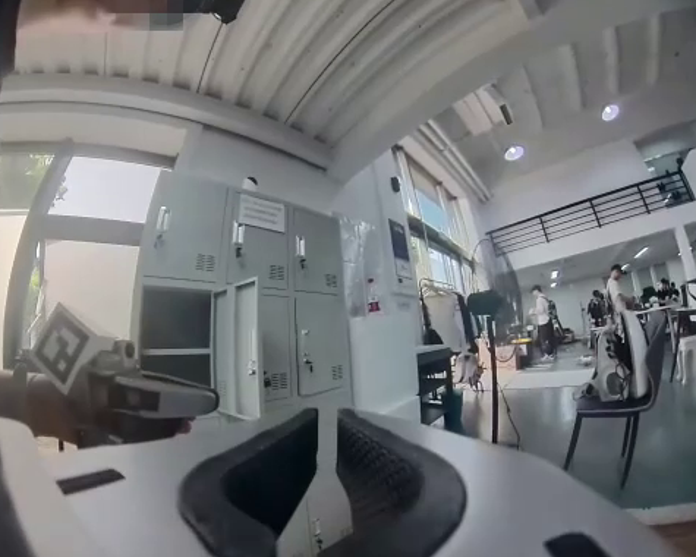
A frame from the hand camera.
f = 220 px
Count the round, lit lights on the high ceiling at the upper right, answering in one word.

Two

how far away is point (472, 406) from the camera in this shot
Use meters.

2.07 metres

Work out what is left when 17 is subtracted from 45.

Subtracting 17 from 45 leaves 28.

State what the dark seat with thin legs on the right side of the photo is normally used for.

It is normally used for sitting on.

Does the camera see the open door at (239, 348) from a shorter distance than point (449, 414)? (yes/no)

Yes

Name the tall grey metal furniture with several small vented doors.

A set of lockers

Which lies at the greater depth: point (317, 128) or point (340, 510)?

Point (317, 128)

